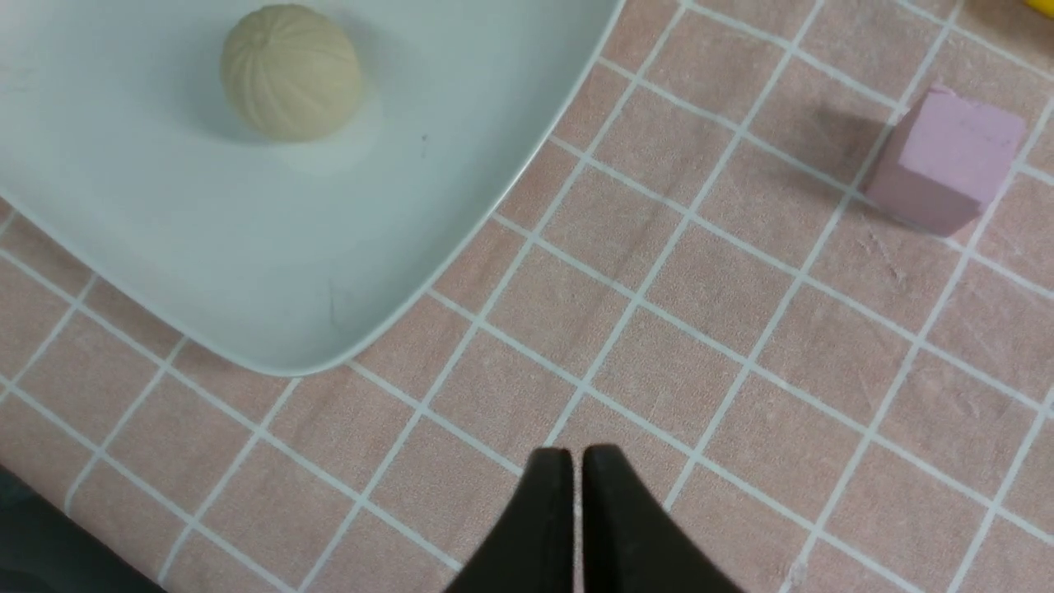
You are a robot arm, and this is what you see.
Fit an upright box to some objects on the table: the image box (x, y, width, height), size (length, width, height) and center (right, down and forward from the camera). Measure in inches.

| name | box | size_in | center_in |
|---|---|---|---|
| pink block | [865, 85, 161, 151] | [1.5, 1.5, 1.4] | [5.8, -1.9, 10.7] |

